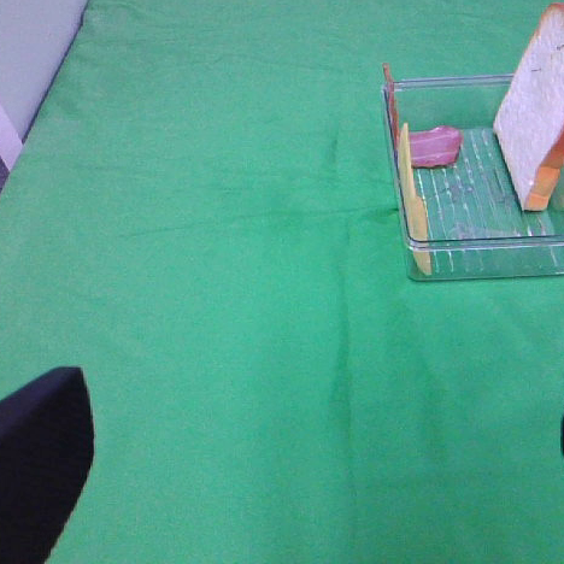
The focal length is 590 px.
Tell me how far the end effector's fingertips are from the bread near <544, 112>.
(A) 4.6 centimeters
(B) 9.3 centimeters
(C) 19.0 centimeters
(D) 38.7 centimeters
(D) 38.7 centimeters

